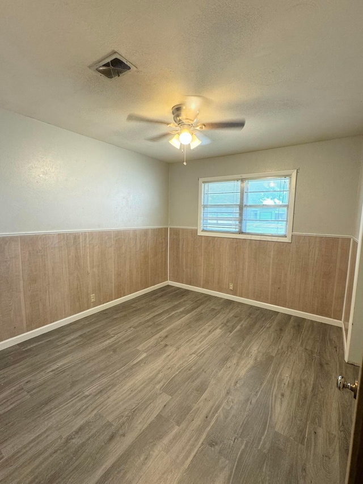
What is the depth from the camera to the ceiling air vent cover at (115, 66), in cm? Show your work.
Edge pixels: (88, 67), (136, 68)
Physical size parallel to the image plane ≈ 33.5 cm
Size in the image = √((136 - 88)² + (68 - 67)²) = 48 px
Focal length ≈ 220 px
Depth = focal length · physical size / size in the image = 220 · 33.5 / 48 = 153.5 cm
